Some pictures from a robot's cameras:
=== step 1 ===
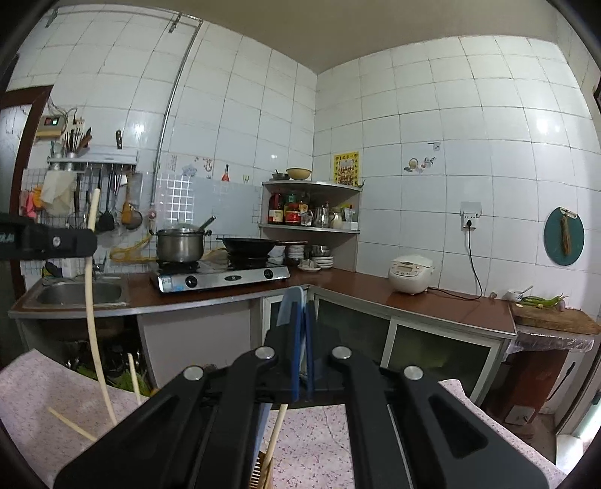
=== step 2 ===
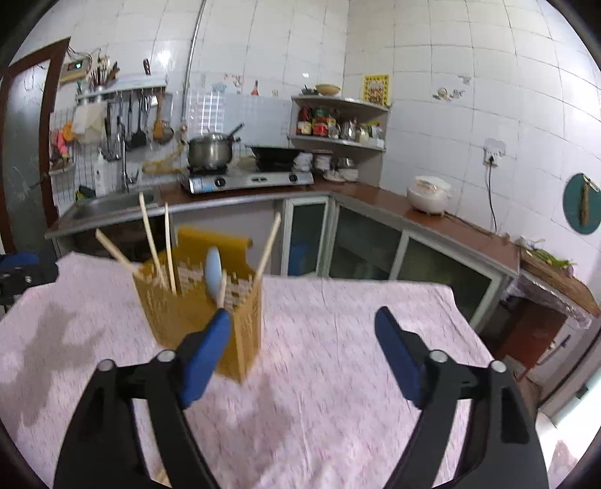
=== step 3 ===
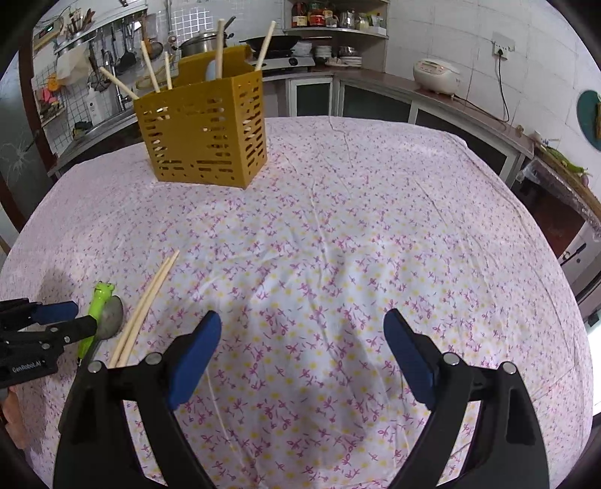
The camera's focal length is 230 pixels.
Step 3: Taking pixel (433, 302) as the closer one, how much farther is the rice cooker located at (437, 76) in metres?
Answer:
approximately 0.60 metres
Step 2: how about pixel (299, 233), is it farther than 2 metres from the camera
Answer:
no
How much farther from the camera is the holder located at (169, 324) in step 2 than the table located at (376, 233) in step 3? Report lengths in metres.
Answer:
0.03 metres
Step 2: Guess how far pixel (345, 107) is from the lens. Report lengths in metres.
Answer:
approximately 1.51 metres
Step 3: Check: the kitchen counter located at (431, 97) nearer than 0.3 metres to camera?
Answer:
no
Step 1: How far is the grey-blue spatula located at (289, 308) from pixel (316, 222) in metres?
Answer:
approximately 1.54 metres
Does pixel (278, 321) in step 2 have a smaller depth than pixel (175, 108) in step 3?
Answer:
no
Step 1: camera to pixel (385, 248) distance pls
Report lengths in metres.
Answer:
approximately 1.56 metres
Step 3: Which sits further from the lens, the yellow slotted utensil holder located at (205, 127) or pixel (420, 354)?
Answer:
the yellow slotted utensil holder located at (205, 127)
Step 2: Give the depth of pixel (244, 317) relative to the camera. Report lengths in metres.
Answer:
approximately 0.22 metres
